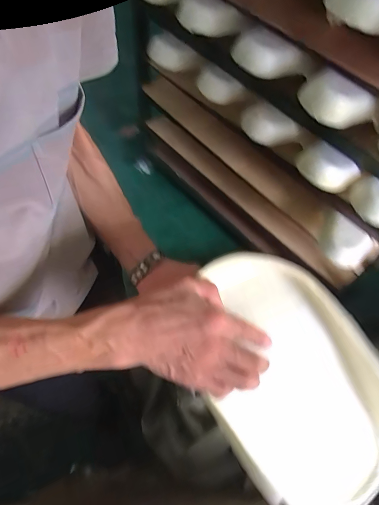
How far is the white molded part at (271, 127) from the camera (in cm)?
91.7
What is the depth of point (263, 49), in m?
0.748
